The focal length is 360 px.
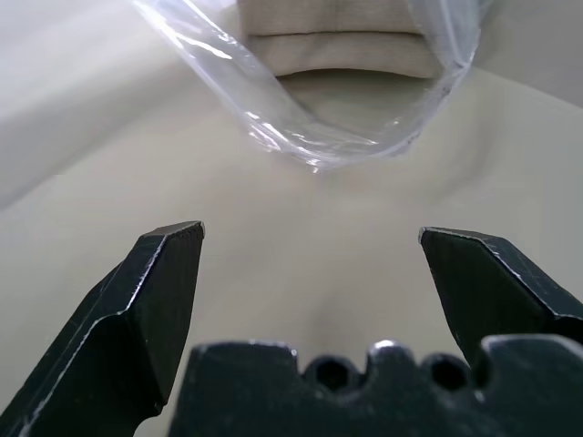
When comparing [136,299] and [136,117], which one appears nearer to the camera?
[136,299]

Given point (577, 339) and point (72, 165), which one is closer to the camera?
point (577, 339)

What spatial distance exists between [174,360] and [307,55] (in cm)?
18.7

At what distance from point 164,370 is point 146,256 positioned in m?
0.022

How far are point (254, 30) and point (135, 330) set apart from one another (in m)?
0.199

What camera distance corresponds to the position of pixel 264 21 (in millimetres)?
204

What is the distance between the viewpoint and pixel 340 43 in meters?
0.201

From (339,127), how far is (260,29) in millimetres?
75

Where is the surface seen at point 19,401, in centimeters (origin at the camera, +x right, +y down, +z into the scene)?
(-3.8, 2.6, 5.0)

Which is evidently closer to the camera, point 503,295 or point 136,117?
point 503,295

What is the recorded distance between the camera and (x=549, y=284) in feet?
0.209

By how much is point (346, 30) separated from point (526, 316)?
0.182 meters

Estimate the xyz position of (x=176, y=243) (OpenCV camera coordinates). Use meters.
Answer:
(-0.024, 0.005, 0.077)

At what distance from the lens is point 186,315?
83mm

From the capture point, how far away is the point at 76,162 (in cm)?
21.3

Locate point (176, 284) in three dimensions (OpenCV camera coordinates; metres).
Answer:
(-0.023, 0.014, 0.076)

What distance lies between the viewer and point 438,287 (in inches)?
3.71

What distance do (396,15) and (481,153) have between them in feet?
0.275

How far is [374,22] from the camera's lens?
189mm

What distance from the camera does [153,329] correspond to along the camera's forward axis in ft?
0.209

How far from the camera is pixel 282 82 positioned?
225mm
